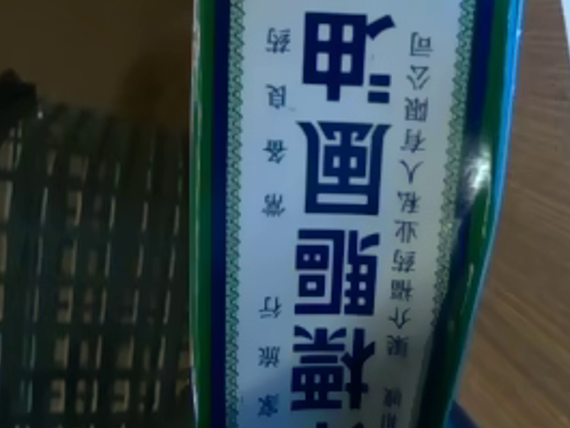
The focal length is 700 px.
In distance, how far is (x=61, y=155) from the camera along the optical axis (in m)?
0.485

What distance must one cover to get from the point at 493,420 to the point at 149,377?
30.9cm

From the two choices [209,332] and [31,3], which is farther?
[31,3]

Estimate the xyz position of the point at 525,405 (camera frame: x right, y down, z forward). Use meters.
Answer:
(0.085, 0.067, 0.246)

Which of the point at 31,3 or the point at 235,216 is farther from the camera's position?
the point at 31,3

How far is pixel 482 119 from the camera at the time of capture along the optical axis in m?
0.069

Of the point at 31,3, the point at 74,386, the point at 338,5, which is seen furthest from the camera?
the point at 31,3

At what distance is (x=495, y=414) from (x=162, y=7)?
0.656 m

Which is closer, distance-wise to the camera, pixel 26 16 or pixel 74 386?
pixel 74 386

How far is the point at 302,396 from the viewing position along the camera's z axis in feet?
0.257

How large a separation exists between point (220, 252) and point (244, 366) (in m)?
0.013

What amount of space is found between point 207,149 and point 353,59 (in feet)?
0.057

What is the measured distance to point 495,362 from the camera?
26.8cm

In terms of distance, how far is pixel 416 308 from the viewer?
75 millimetres

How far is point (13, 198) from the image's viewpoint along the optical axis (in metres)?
0.461

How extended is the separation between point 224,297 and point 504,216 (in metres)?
0.215

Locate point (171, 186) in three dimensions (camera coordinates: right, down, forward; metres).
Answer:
(-0.081, -0.021, 0.508)

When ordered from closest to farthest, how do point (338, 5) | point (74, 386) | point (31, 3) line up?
point (338, 5)
point (74, 386)
point (31, 3)

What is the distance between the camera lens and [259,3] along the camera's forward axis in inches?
2.60

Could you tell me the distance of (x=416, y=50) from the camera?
0.067 metres

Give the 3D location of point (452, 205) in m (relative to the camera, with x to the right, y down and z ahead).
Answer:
(0.017, -0.001, 0.072)

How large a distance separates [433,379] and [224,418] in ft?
0.077

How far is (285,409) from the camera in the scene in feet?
0.259
